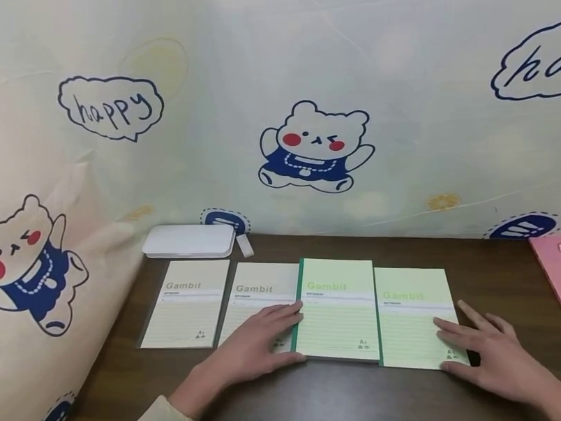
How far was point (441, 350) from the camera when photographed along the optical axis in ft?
1.772

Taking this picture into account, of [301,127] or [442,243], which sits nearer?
[301,127]

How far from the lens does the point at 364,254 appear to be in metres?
0.679

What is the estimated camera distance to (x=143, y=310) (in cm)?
67.2

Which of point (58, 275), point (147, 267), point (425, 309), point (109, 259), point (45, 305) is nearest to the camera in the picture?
point (45, 305)

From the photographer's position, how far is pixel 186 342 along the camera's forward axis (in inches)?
23.76

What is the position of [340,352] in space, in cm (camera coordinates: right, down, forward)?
(9.9, 26.0, 53.3)

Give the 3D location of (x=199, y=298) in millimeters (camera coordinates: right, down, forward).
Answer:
(-166, 202, 676)

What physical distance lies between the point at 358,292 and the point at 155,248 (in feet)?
1.586

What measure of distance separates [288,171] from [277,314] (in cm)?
27.7

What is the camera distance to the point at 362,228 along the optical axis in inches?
28.28

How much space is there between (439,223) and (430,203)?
0.086 metres

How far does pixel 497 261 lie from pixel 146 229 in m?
0.778

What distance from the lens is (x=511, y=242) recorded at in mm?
700

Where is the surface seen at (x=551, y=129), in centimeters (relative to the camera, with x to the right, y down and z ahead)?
(38.1, -12.6, 45.3)

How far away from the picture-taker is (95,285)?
590 mm

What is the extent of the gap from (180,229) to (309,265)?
0.342m

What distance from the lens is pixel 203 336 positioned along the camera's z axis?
1.983 feet

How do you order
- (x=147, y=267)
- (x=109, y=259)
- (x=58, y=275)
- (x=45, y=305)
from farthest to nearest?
1. (x=147, y=267)
2. (x=109, y=259)
3. (x=58, y=275)
4. (x=45, y=305)

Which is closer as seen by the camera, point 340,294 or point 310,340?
point 310,340

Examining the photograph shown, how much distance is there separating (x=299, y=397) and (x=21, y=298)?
0.436 meters

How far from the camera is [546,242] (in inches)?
26.27

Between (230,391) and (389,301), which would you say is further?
(389,301)
